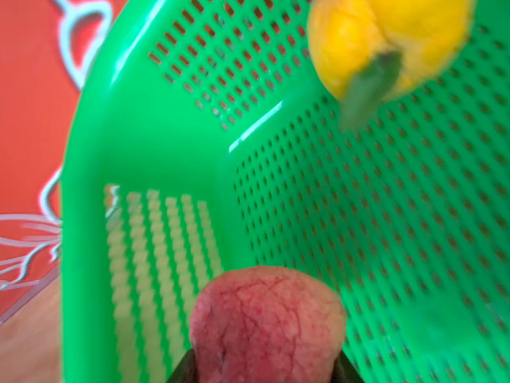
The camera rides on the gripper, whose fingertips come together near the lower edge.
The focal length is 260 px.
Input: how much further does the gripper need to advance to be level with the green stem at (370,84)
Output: 6 centimetres
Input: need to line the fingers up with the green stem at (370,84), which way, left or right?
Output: right
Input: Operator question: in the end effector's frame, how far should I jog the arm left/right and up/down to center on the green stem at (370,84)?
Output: right 5 centimetres and up 8 centimetres
